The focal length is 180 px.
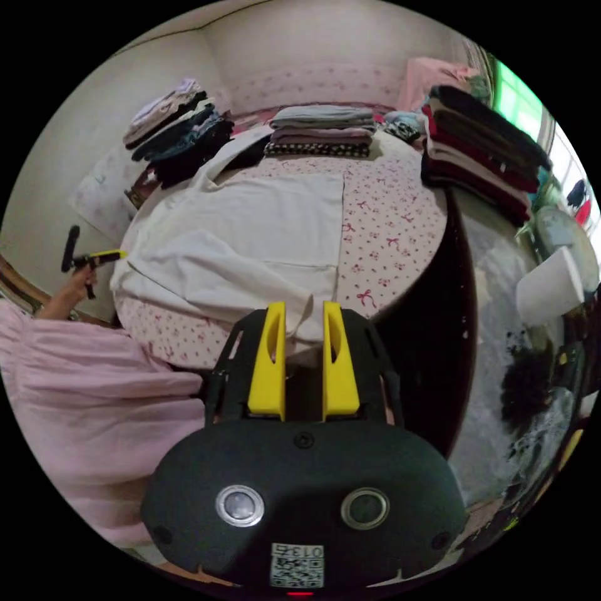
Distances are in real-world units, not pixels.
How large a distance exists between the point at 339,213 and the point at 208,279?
1.152ft

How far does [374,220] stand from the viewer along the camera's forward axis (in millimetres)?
372

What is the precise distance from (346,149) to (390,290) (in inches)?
22.98

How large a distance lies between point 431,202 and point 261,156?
0.66 metres

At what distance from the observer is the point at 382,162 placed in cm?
47.2

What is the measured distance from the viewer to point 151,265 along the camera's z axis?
445 mm

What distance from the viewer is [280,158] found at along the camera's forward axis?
0.56m

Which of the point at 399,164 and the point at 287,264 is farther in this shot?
the point at 399,164

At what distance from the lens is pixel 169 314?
377mm

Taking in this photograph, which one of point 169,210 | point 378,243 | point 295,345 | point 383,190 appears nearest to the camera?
point 295,345

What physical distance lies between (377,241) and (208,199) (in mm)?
600

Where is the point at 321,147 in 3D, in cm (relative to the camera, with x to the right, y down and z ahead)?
(8.4, -60.1, 50.9)

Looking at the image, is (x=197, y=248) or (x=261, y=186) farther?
(x=261, y=186)

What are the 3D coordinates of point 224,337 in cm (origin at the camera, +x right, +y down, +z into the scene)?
(-15.0, 6.5, 32.8)

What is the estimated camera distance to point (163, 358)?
1.113ft

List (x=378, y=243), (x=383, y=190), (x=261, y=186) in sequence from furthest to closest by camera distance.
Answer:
(x=261, y=186), (x=383, y=190), (x=378, y=243)

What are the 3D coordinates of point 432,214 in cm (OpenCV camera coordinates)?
(35.8, -24.3, 35.5)

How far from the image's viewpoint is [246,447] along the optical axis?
42 mm

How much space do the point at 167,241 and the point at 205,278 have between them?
0.31 metres

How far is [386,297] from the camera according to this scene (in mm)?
302

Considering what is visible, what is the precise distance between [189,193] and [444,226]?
939 millimetres

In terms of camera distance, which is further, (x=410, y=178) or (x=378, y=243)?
(x=410, y=178)

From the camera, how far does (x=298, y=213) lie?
412 mm
